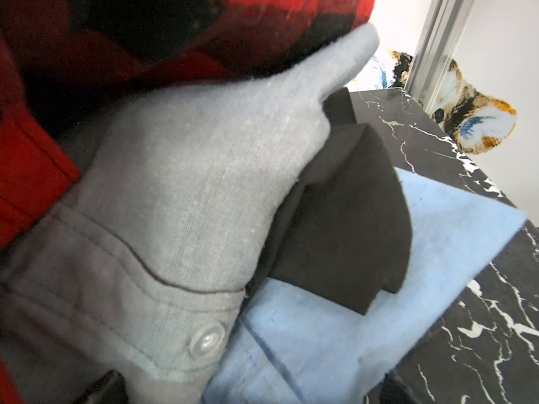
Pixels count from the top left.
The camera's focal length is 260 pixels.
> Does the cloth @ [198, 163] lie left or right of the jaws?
left
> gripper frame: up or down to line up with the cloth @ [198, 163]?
up
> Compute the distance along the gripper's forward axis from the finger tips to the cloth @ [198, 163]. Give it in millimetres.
about 17 mm
